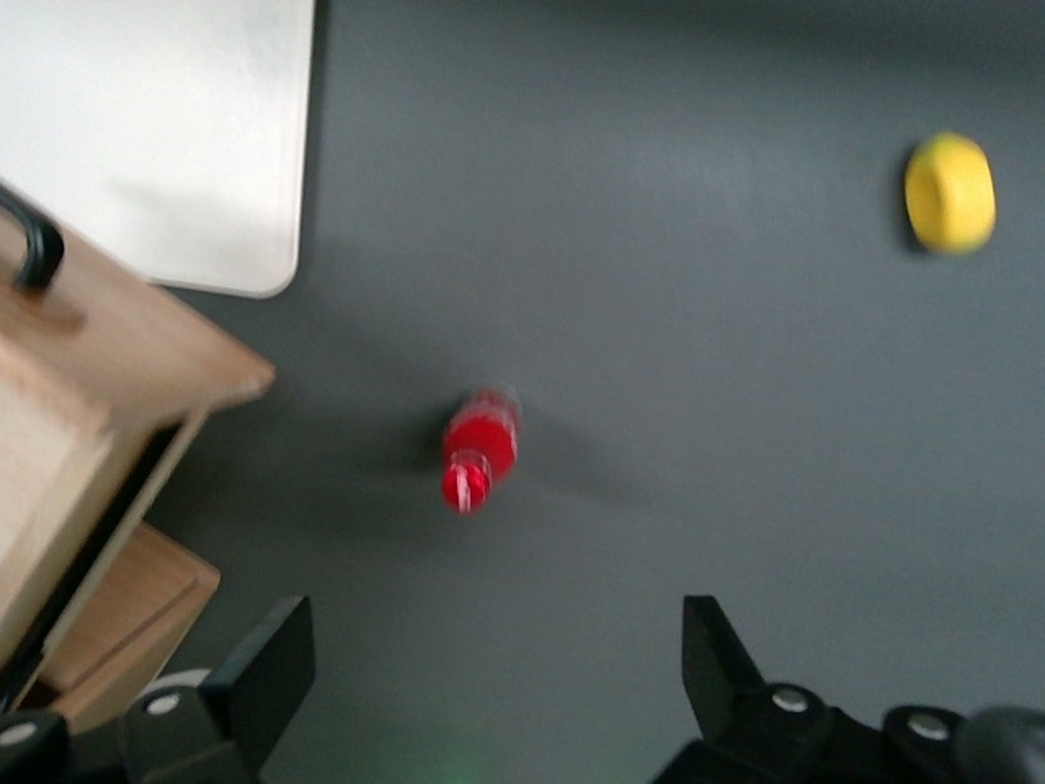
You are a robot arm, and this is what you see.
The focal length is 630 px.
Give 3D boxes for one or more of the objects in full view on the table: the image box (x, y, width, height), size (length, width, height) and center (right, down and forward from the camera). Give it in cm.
- red bottle: [442, 387, 77, 127]; [5.0, 4.4, 18.9]; [-2.8, 3.2, 46.4] cm
- yellow toy: [905, 132, 91, 121]; [9.2, 4.8, 4.6]; [33.5, -15.7, 49.3] cm

